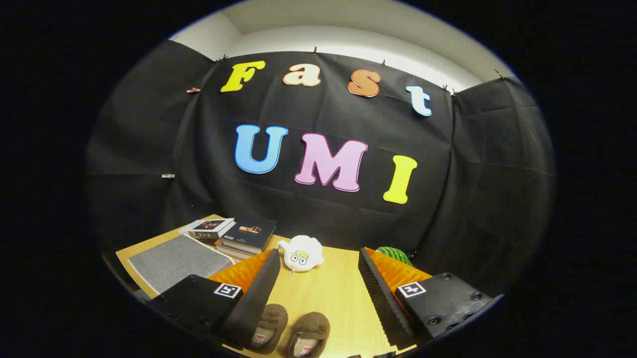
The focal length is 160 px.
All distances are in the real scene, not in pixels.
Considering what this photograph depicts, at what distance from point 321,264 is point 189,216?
104.7 cm

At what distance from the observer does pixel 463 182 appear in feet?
2.40

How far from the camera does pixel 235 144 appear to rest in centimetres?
89.4

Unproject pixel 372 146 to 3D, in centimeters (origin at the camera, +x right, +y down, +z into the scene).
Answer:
(27.5, -25.3, 86.9)

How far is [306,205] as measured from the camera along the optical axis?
0.91 metres

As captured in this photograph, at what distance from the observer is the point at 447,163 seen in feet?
2.88

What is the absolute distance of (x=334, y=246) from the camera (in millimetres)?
924

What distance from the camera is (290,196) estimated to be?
35.81 inches

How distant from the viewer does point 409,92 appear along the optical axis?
0.82 metres

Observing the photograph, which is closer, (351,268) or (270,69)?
(351,268)

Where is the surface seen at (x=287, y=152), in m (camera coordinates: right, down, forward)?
(-0.202, -0.211, 0.888)

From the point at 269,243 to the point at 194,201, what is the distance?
0.72 meters

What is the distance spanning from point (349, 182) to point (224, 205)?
0.80 m

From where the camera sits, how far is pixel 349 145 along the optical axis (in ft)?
2.85

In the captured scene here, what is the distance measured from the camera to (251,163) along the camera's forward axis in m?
0.90

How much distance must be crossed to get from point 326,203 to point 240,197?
528mm

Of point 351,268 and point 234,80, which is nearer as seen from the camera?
point 351,268

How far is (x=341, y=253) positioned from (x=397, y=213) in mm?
450

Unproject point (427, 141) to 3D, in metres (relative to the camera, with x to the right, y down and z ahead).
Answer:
(0.662, -0.320, 0.861)

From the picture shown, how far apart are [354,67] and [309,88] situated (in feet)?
1.21

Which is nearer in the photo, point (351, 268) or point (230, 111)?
point (351, 268)
